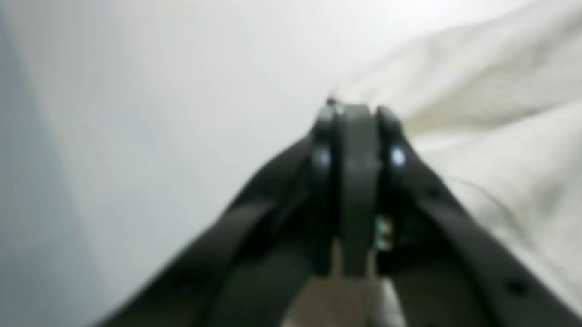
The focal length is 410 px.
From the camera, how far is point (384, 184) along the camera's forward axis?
0.096 m

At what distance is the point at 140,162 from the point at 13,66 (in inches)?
2.82

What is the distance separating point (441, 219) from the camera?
0.249 ft

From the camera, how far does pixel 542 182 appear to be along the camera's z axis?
0.512 ft

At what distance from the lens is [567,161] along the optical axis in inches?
6.09

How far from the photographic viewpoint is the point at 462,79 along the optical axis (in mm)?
158

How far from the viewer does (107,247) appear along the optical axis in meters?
0.200

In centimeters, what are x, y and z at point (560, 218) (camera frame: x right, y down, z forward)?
(11.5, 2.4, 16.1)

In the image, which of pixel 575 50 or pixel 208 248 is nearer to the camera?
pixel 208 248

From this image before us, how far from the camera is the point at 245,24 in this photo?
0.597 ft

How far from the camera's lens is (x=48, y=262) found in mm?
205

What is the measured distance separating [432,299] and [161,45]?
161mm

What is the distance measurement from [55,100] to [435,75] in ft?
0.552

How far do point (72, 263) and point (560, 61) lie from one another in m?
0.233

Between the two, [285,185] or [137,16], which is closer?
[285,185]

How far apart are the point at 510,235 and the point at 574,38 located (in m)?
0.086

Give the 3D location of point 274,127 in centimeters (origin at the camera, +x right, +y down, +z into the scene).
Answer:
(-0.7, -1.6, 18.3)

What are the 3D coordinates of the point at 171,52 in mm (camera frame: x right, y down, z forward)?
(-52, -49, 188)

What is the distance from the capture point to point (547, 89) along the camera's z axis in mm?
155

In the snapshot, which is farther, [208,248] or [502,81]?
[502,81]

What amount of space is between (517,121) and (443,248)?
0.374 ft
